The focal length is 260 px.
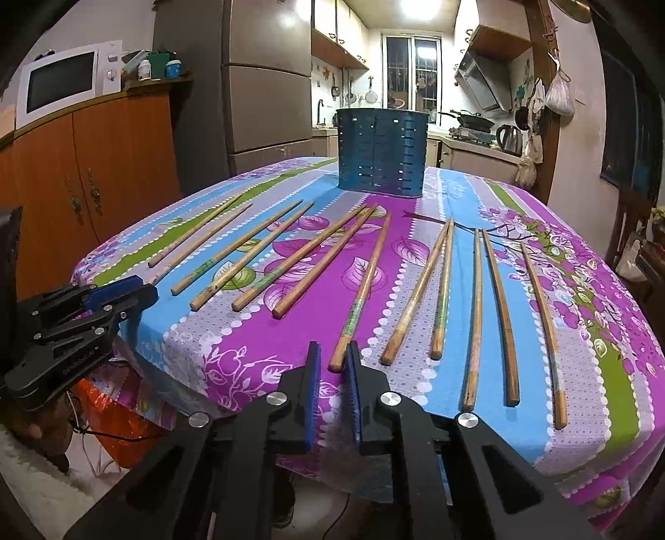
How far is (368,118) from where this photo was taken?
1.081ft

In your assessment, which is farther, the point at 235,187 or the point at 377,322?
the point at 235,187

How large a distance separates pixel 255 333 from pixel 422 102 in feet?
12.253

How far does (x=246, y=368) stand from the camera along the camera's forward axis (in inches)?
4.89

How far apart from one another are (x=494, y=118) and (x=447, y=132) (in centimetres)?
98.7

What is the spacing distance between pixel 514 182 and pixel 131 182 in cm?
194.3

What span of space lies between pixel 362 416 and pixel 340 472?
0.237 ft

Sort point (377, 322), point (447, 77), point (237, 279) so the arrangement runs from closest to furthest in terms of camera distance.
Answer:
point (377, 322) → point (237, 279) → point (447, 77)

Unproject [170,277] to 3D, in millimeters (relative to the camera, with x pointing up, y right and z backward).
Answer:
(6, -148, -203)

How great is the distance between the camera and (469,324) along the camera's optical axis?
14.9 centimetres

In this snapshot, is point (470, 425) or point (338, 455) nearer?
point (470, 425)

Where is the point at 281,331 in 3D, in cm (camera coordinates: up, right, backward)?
(-2.9, -3.0, -15.0)

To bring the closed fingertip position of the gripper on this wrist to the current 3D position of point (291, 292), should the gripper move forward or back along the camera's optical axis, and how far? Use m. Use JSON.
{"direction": "forward", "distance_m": 0.043}

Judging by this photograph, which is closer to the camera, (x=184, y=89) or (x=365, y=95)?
(x=184, y=89)

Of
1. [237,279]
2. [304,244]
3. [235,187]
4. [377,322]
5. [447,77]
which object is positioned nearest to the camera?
[377,322]

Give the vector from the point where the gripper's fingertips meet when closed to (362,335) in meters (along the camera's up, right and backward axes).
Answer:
(0.006, 0.017, -0.018)

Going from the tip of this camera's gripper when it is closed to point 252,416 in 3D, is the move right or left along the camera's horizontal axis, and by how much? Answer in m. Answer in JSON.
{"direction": "left", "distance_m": 0.025}

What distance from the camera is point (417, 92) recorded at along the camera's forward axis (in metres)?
2.582

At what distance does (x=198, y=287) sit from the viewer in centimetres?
18.9

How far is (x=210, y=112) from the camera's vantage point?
0.714 m

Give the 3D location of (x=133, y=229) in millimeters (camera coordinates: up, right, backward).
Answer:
(90, -331, -326)

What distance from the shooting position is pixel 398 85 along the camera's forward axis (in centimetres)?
257.5

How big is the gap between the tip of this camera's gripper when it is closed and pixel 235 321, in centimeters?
7.0

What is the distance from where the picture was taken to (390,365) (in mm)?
127

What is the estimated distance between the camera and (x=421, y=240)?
0.818 ft

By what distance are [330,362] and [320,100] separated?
2.772 m

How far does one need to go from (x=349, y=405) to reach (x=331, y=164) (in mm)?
671
